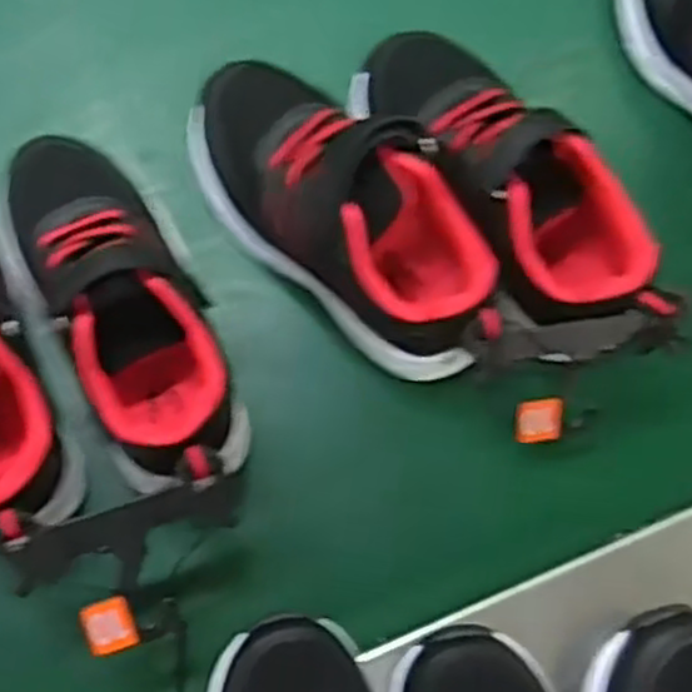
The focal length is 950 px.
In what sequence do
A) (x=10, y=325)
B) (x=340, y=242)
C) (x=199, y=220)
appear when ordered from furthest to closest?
1. (x=199, y=220)
2. (x=340, y=242)
3. (x=10, y=325)

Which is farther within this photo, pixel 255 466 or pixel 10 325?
pixel 255 466

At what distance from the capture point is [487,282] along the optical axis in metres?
0.430

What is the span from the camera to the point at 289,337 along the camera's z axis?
0.491 m

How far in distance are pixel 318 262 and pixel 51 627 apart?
0.713 ft

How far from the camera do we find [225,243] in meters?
0.496

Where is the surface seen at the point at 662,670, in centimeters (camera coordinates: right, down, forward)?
(12.6, 13.0, 38.2)

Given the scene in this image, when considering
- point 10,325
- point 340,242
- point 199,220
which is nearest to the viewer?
point 10,325

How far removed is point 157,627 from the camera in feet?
1.310

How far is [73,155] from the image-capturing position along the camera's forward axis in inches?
18.58

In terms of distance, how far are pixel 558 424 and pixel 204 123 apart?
0.757 feet

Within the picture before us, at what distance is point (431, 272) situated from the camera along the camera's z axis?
47.8cm

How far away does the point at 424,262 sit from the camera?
0.479 meters

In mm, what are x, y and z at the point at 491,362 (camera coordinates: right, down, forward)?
(66, 8, 450)

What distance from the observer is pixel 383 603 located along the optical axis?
452mm

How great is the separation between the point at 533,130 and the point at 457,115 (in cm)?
4.5

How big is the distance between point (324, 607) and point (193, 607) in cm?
6.4

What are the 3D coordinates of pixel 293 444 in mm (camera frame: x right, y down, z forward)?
(-27, 50, 477)

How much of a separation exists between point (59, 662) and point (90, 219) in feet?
0.696

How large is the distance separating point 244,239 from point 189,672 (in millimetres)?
217

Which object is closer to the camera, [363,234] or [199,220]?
[363,234]

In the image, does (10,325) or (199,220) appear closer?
(10,325)

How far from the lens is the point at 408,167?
1.452 ft
